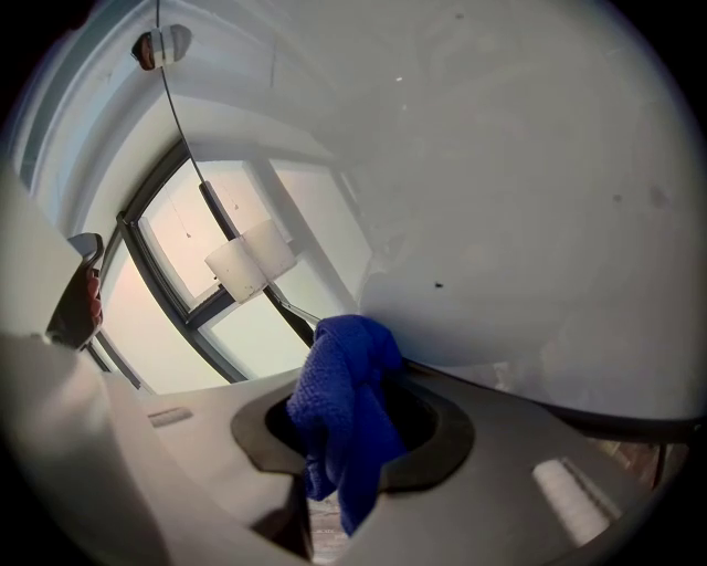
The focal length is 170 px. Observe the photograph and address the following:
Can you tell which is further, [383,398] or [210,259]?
[210,259]

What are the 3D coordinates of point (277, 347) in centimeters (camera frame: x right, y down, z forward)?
(-51.5, 43.6, 100.1)

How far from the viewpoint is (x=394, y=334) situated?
0.327 feet

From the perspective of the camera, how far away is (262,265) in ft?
0.85

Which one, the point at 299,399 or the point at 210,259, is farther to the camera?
the point at 210,259

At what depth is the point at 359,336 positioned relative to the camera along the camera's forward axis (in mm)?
85

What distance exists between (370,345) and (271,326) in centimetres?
103.8

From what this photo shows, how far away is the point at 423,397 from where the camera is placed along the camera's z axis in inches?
2.47

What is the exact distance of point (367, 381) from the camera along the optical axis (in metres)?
0.08

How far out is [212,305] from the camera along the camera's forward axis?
2.694 feet

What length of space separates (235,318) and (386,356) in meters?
1.10

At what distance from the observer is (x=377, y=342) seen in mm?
92

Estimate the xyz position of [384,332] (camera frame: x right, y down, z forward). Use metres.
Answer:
(0.017, 0.030, 0.097)

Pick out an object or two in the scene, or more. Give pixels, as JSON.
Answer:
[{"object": "cloth", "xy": [345, 411]}]

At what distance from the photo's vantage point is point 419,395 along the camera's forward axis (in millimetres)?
64

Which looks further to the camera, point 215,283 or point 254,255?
point 215,283

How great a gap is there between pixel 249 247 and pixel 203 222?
84.7 cm

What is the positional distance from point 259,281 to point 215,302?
0.87 metres
